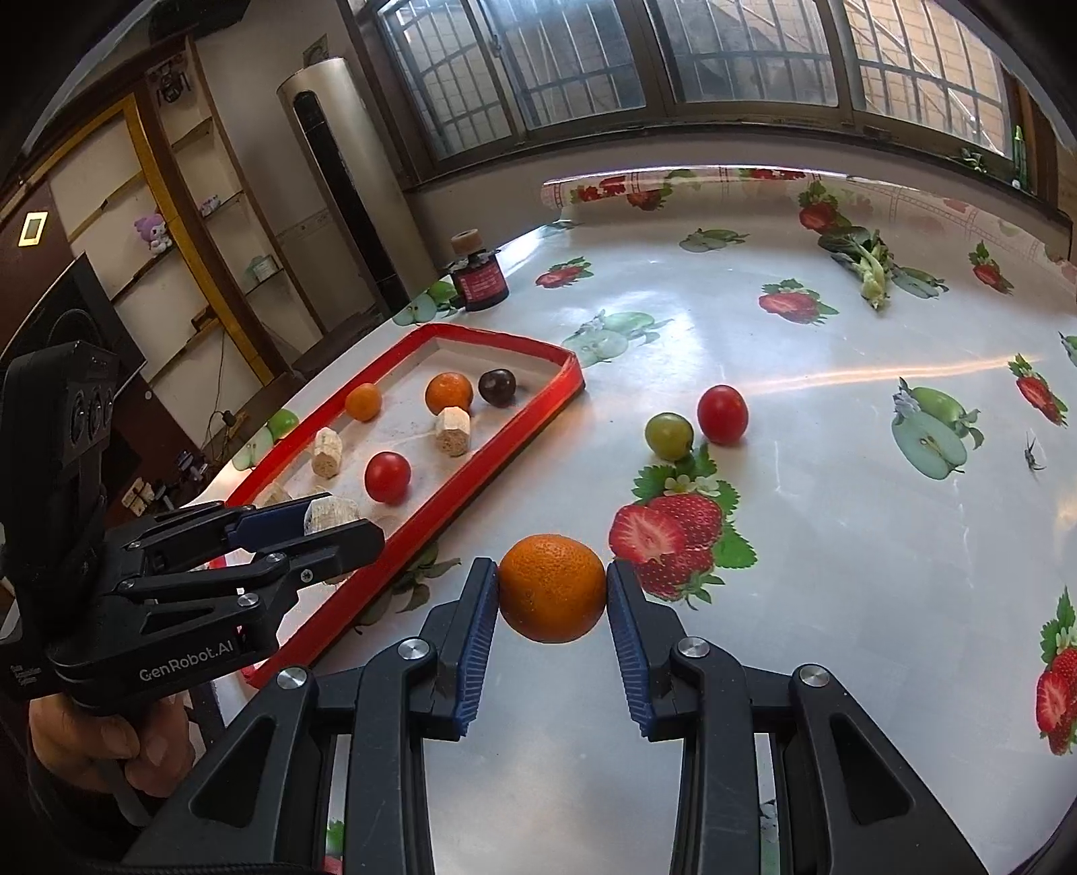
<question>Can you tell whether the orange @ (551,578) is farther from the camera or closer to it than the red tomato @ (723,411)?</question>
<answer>Closer.</answer>
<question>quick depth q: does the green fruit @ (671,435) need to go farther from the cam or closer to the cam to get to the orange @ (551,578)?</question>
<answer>Closer.</answer>
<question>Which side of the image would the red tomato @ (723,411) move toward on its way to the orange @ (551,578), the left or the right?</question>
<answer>Left.</answer>
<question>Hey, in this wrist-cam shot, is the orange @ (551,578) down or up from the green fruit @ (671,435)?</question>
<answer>Down.</answer>
